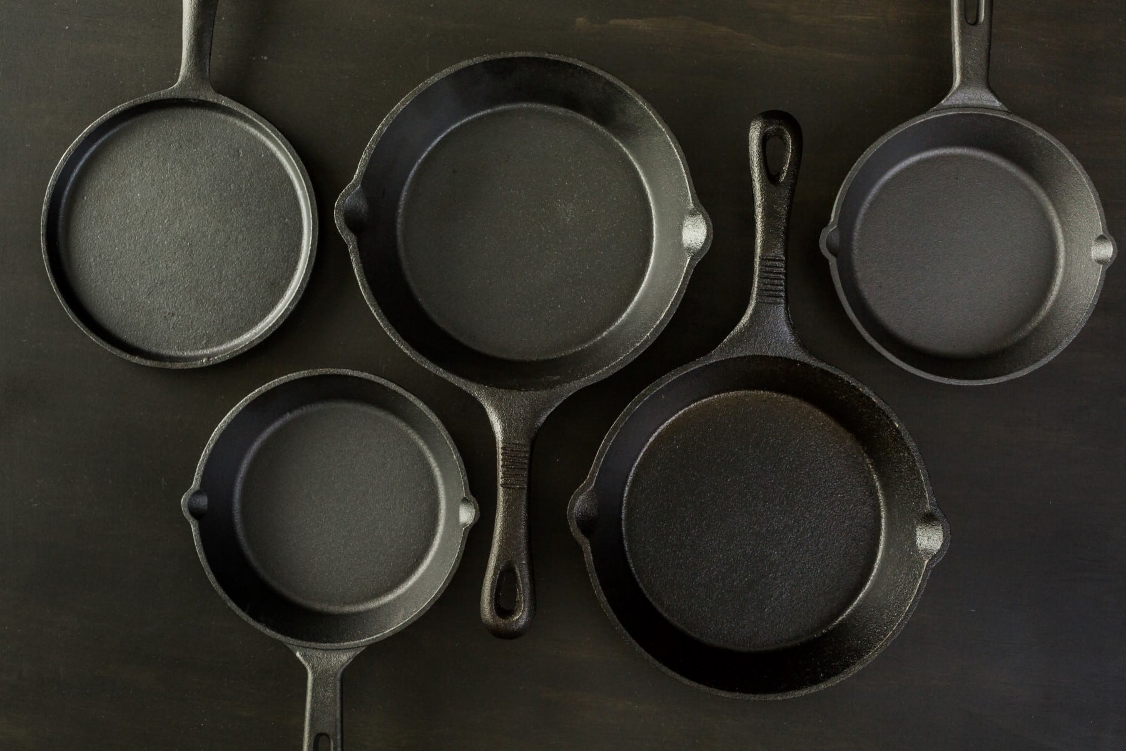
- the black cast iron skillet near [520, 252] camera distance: 612 mm.
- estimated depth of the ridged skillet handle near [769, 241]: 566 mm.
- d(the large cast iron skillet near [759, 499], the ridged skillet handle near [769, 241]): 160 mm.
